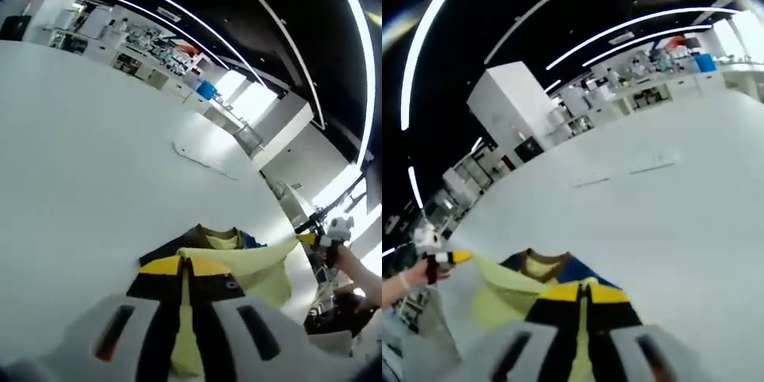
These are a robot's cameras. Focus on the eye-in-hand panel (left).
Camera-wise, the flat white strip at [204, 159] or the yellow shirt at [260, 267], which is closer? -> yellow shirt
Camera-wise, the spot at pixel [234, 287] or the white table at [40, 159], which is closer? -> spot at pixel [234, 287]
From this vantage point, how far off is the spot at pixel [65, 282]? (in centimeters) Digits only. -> 10.9
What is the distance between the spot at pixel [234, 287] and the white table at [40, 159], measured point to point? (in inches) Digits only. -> 10.3
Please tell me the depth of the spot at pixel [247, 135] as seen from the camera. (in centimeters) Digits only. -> 289.2
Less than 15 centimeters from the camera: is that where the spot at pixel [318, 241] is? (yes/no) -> no
